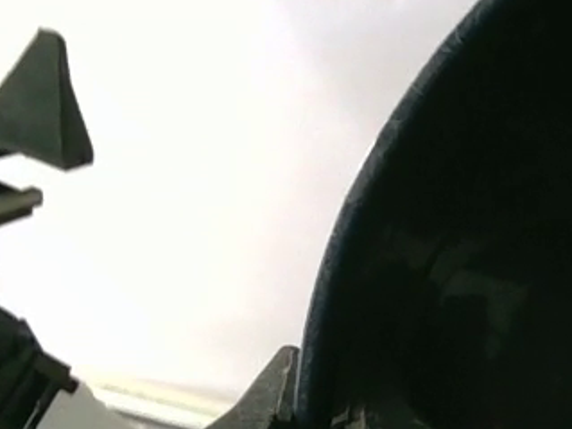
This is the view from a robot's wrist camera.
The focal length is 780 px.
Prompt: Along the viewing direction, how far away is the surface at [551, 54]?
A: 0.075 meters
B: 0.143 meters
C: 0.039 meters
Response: B

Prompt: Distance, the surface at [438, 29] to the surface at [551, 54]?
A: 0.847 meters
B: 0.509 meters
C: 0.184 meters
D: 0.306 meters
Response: B

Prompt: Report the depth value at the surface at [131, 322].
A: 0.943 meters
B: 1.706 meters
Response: A

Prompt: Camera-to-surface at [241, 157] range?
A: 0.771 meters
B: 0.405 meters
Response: A

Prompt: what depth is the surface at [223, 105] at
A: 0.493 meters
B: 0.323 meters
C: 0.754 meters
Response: C

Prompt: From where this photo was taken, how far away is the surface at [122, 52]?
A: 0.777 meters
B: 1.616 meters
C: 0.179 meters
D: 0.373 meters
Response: A

